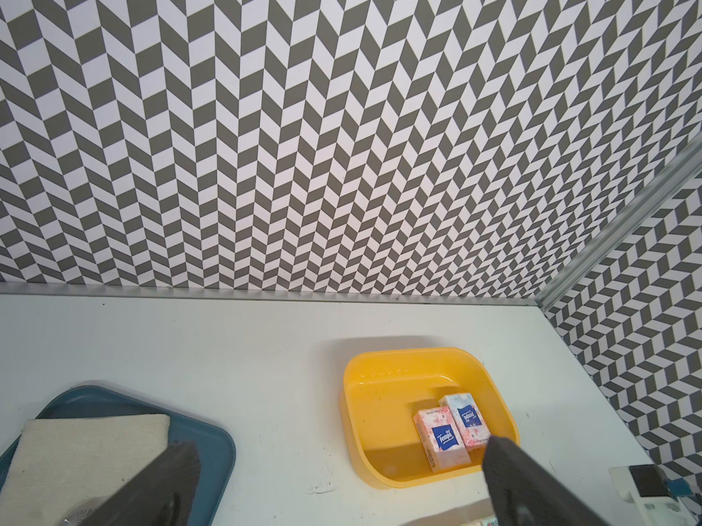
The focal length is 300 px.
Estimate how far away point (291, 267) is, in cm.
52.8
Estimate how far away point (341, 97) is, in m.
0.355
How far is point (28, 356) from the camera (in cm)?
39.0
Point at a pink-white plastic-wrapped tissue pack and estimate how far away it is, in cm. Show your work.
Location: (434, 421)
Edge pixels: (423, 444), (458, 431)
Apparent span = √((458 - 423)² + (444 - 431)²) = 37 px
Actual span ≈ 5.3 cm
Distance = focal length · actual span / apparent span = 300 · 5.3 / 37 = 43.0 cm
